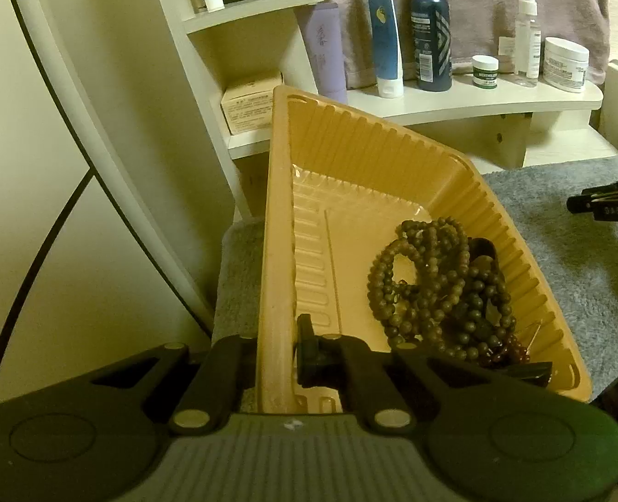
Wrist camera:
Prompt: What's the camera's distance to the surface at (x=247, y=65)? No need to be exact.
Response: about 13in

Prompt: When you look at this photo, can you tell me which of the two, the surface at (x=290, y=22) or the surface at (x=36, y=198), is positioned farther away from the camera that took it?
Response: the surface at (x=290, y=22)

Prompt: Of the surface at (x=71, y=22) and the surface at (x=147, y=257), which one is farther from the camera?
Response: the surface at (x=147, y=257)

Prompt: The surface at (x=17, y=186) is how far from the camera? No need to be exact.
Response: about 9in

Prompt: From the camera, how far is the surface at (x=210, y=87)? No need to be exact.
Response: about 11in

